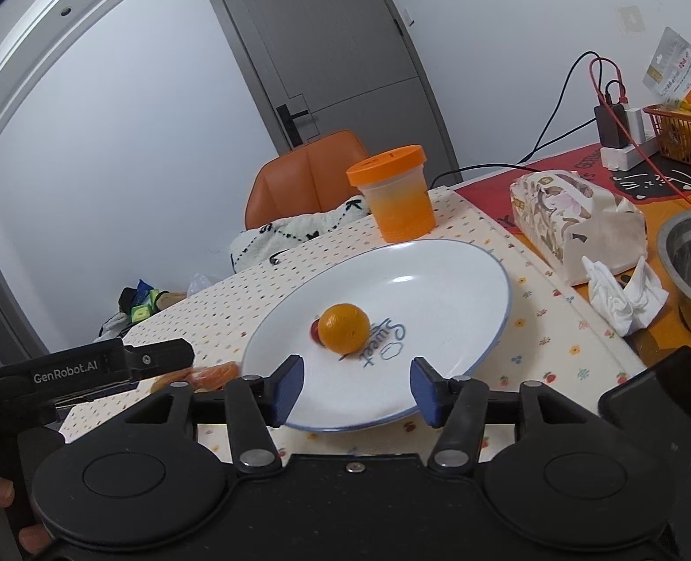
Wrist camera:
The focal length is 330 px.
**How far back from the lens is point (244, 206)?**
about 174.2 cm

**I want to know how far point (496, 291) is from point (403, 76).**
about 170.8 cm

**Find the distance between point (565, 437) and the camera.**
about 5.4 cm

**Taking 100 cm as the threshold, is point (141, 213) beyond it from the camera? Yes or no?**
yes

